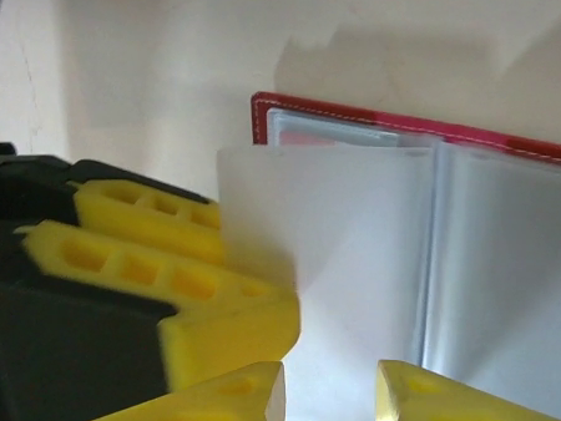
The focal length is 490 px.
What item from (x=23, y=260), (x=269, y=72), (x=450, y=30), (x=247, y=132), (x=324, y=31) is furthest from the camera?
(x=247, y=132)

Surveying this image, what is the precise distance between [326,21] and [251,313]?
96 millimetres

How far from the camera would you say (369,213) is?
124 millimetres

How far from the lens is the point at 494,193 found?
11.6cm

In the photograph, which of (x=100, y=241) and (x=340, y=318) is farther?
(x=340, y=318)

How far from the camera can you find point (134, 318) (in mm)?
94

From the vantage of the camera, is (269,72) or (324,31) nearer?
(324,31)

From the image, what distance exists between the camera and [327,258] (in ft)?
0.42

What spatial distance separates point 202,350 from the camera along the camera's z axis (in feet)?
0.33

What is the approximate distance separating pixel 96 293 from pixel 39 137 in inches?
16.89

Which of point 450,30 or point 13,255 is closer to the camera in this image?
point 13,255

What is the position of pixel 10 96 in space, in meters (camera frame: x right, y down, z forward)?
(-0.274, -0.116, 0.522)

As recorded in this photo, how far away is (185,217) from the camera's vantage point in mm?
142

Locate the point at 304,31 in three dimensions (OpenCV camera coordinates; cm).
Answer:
(0.8, -5.9, 16.2)

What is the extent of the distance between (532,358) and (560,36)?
76mm

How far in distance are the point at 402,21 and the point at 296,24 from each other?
0.146 feet

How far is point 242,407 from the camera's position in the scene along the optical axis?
0.07m

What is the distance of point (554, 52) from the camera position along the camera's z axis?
0.10 m

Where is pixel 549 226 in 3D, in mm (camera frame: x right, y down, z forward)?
(61, 4, 106)

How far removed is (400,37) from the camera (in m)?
0.13

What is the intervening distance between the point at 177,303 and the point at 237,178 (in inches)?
1.38

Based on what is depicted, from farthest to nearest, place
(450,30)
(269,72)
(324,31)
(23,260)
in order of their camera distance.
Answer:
(269,72), (324,31), (450,30), (23,260)
